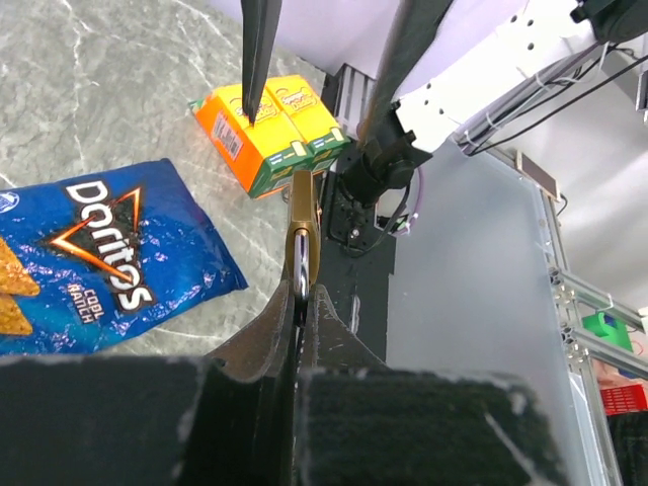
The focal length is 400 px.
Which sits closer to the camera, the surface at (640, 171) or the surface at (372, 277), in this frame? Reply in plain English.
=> Between the surface at (640, 171) and the surface at (372, 277), the one closer to the camera is the surface at (372, 277).
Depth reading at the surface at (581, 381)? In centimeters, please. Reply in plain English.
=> The distance between the lens and the surface at (581, 381) is 67.7 cm.
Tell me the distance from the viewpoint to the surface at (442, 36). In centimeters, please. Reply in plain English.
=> From where the picture was taken, the surface at (442, 36) is about 67.5 cm away.
